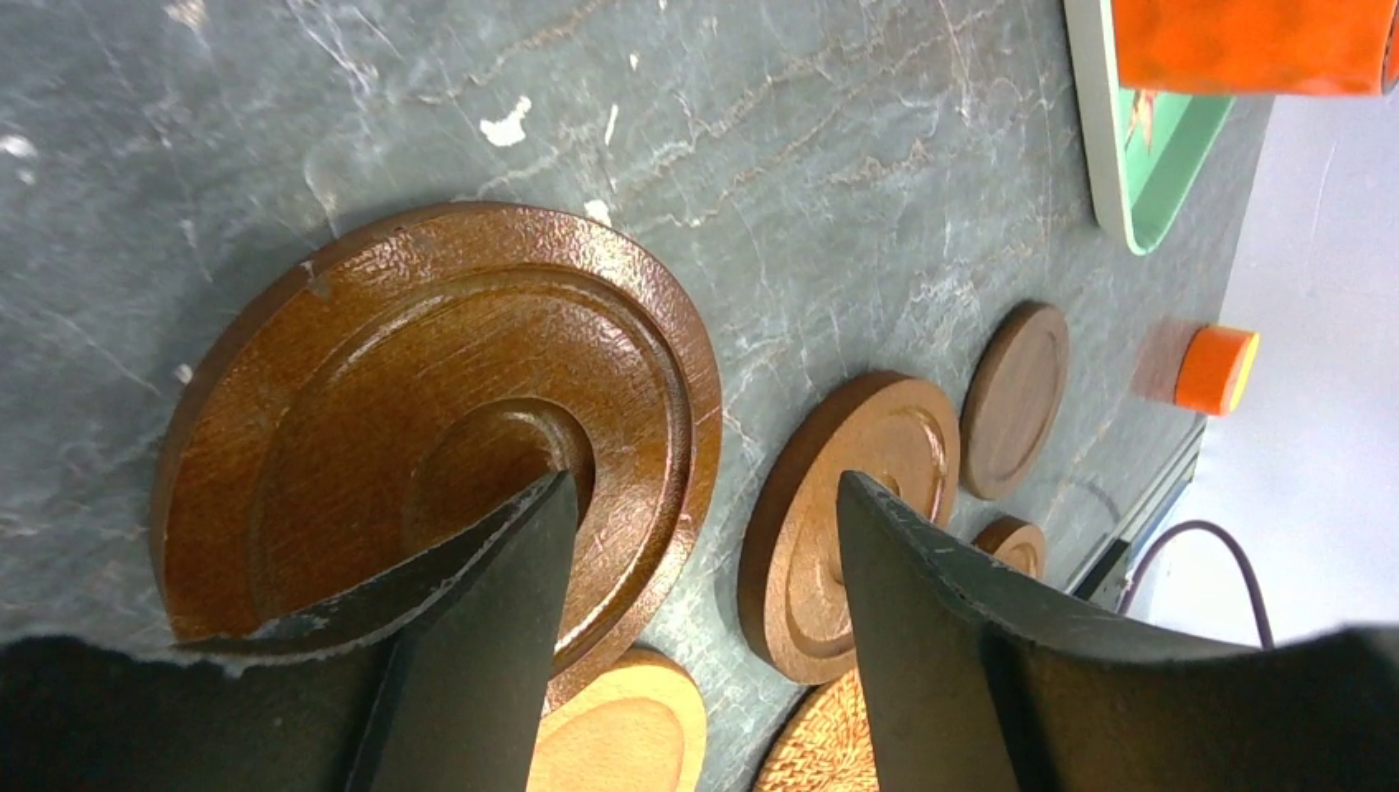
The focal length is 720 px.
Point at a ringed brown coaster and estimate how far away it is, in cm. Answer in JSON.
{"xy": [474, 353], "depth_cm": 12.4}
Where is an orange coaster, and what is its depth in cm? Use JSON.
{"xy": [619, 741], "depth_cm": 18.7}
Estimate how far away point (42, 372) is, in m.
0.092
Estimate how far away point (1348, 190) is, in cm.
52.1
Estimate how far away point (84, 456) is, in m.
0.097
